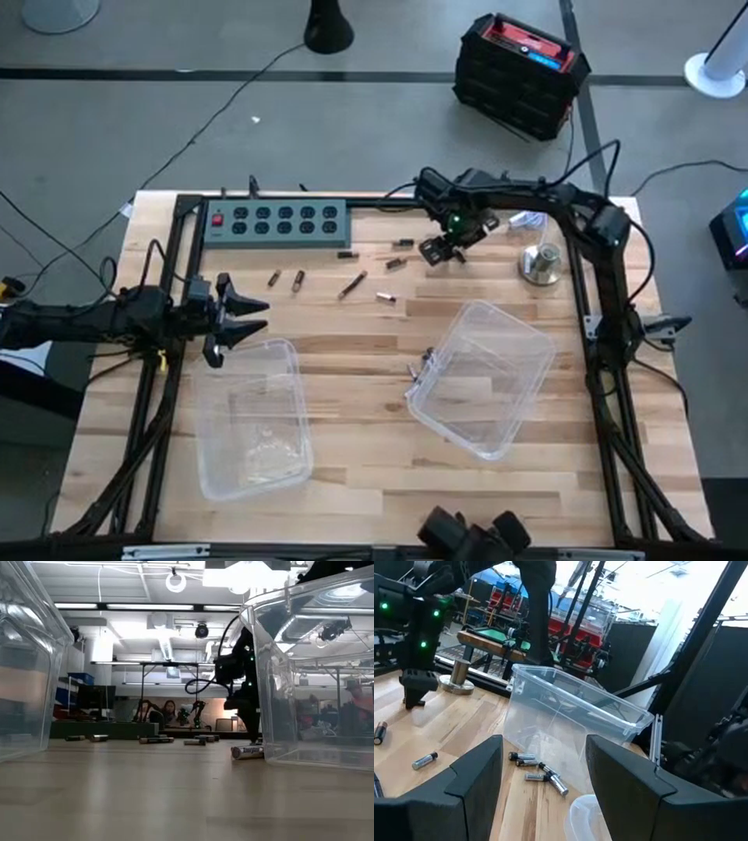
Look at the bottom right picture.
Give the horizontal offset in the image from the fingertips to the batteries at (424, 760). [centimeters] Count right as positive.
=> -15.8
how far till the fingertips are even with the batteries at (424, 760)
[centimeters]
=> 21.8
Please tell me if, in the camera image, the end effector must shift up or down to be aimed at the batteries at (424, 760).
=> down
